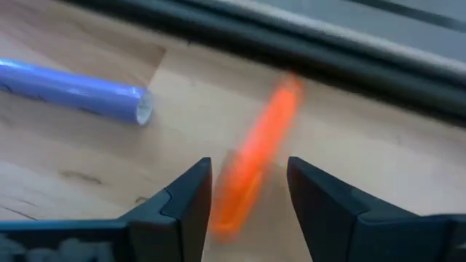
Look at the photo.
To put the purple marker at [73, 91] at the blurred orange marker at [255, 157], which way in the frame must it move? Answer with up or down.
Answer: down
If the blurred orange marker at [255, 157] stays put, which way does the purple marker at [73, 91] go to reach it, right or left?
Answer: right
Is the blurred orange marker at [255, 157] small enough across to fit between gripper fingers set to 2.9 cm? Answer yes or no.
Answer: yes
